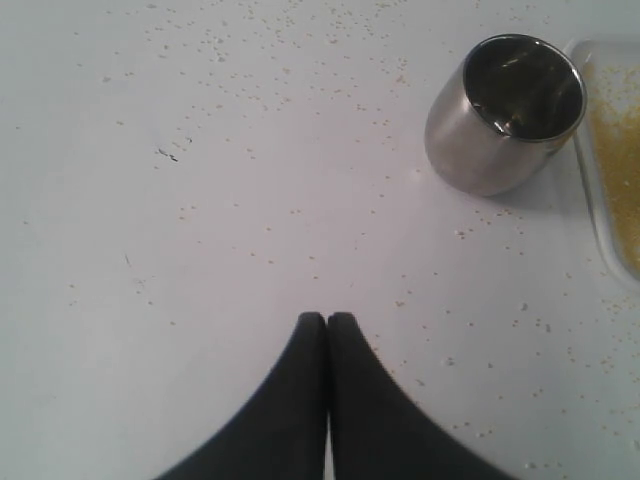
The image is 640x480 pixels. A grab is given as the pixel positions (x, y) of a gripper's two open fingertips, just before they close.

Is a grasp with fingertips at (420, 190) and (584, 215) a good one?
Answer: No

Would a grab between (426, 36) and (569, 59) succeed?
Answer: No

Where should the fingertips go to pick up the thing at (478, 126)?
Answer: [[435, 74], [569, 165]]

